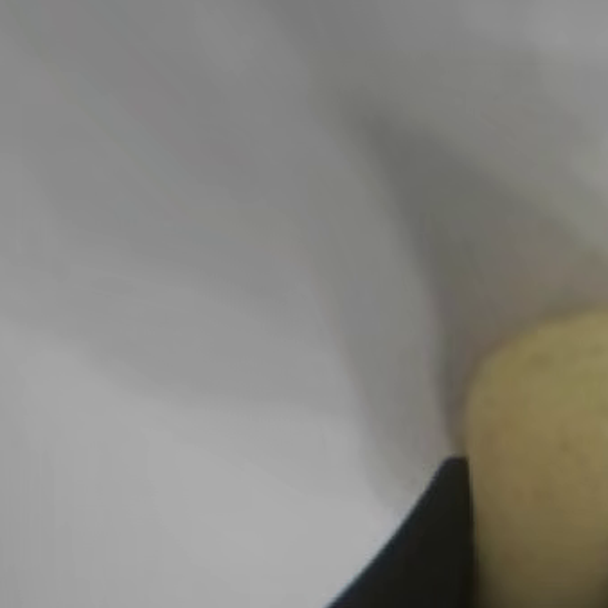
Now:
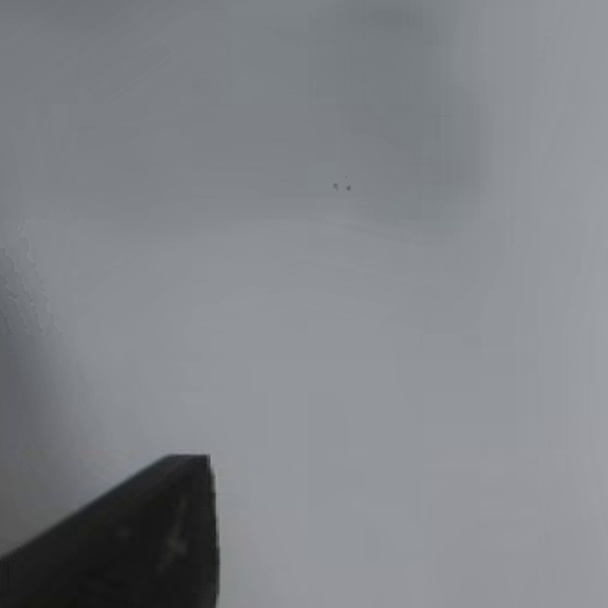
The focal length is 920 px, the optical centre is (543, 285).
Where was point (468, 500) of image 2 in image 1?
out of view
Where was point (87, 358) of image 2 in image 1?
out of view
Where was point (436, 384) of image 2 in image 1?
out of view
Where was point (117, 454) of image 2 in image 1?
out of view
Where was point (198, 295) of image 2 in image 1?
out of view
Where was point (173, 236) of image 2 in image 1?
out of view
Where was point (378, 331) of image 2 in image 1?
out of view
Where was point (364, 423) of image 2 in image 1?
out of view
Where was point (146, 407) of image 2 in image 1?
out of view
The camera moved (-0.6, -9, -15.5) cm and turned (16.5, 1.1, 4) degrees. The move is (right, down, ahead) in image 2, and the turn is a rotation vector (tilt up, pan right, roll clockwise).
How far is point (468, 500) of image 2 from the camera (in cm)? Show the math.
Same point in image 1: out of view, so can't triangulate
Depth by eye: about 29.3 cm
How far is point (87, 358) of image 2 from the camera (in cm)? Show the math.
Same point in image 1: out of view, so can't triangulate
Depth by eye: about 28.8 cm
